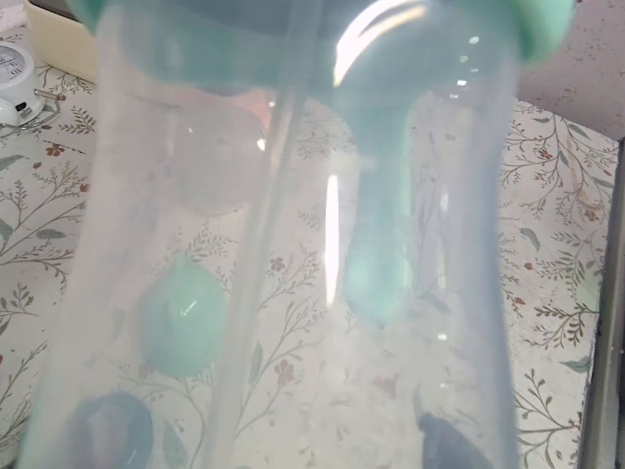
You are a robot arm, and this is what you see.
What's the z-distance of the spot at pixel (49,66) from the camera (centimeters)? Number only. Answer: 43.8
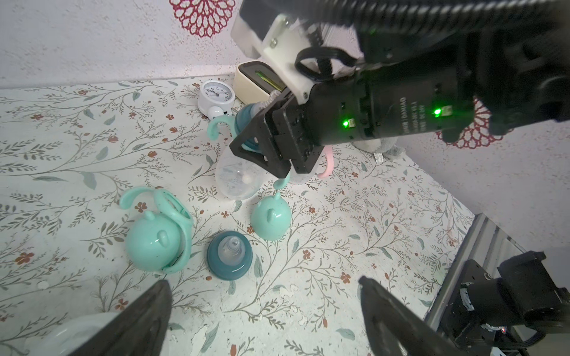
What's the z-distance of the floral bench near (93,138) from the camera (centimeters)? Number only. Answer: 35.0
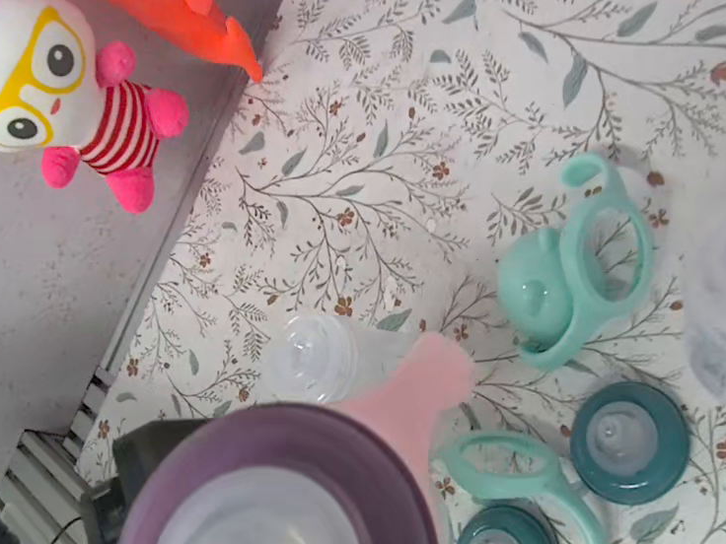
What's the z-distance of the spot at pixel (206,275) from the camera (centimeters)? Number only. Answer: 64.6
